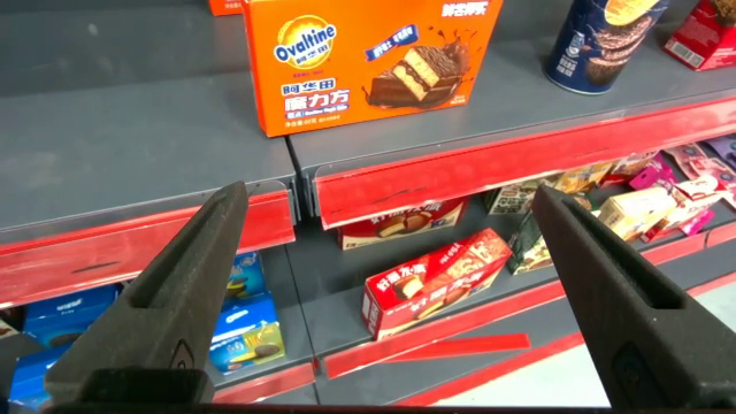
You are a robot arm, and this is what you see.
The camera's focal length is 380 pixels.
Tell me how far into the scene the orange box located at (359, 61) sits, measured from the camera. [centimetres] No need to be exact.
Roughly 25 cm
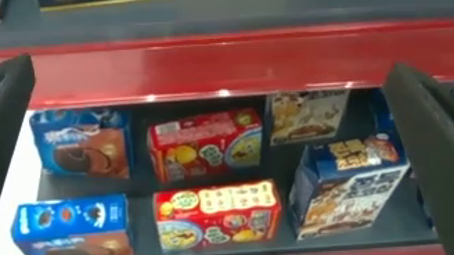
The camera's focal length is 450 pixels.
Tell me how far into the scene the dark blue cracker box located at (69, 232) sits, measured from the camera. [centimetres] No need to be exact.
Roughly 50 cm
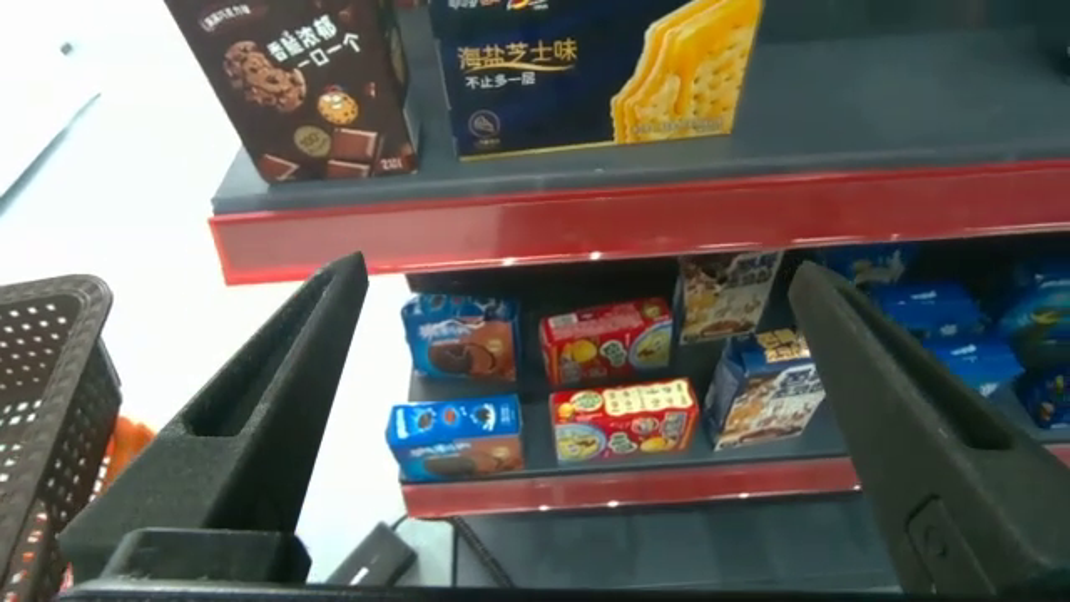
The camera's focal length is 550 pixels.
Tell me how far into the scene the brown cookie box located at (298, 57) sits, measured from the camera. [centimetres] No need to be exact.
Roughly 24 cm
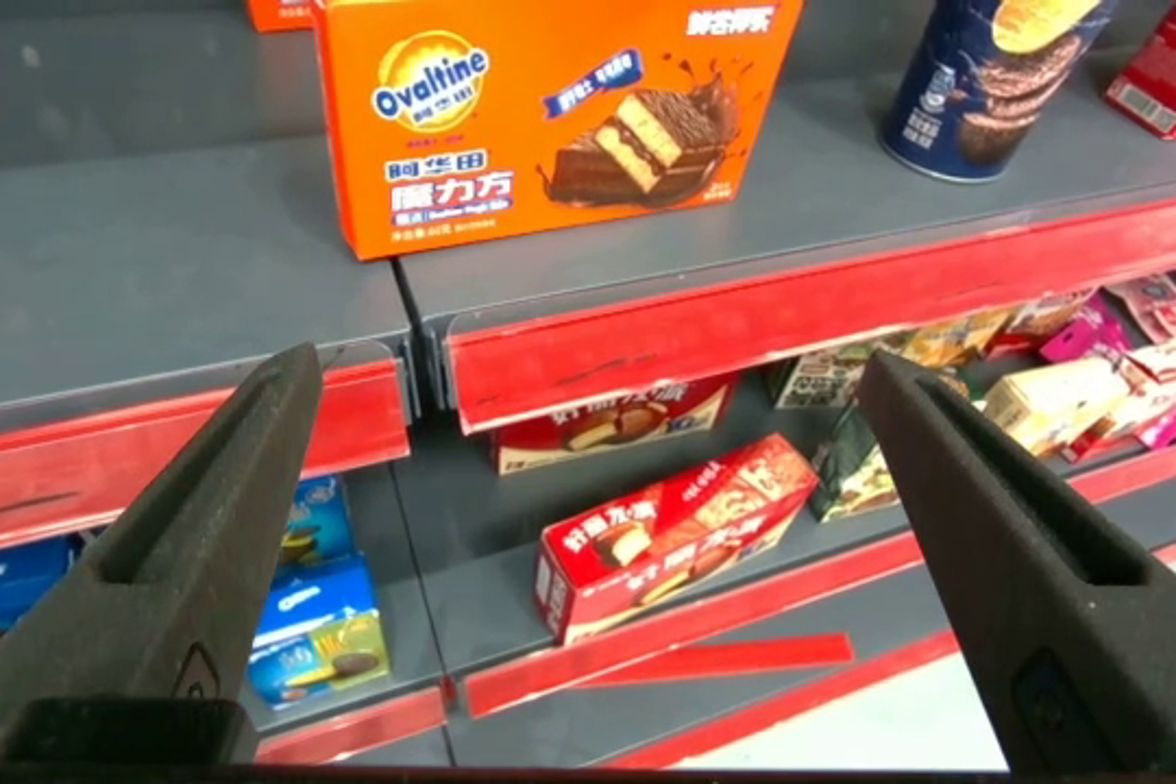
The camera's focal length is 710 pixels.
Tell me how far into the scene the orange box located at (532, 116) sits, measured from the camera. [centimetres] No need to be exact.
Roughly 25 cm
